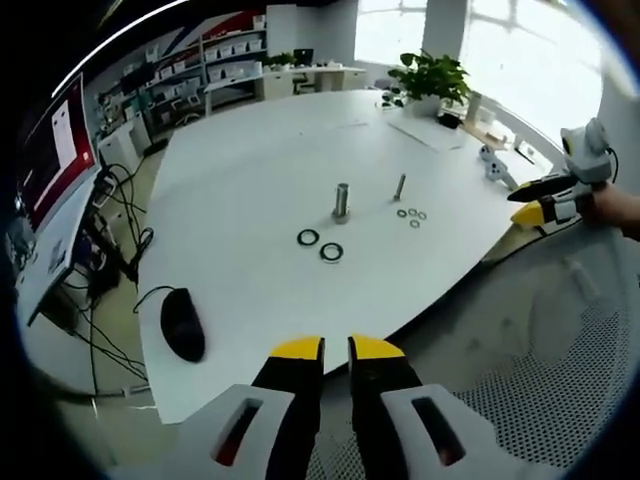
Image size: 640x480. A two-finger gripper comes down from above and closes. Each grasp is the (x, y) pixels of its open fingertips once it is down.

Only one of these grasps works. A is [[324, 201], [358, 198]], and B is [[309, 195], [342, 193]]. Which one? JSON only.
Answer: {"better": "A", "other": "slips"}

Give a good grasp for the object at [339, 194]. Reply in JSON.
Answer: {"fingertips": [[332, 198], [352, 202]]}

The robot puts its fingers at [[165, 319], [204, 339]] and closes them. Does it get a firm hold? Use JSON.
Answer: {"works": false, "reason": "slips"}

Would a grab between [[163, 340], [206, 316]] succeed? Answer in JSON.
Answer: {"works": true}

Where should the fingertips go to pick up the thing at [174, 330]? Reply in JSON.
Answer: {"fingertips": [[162, 337], [205, 311]]}

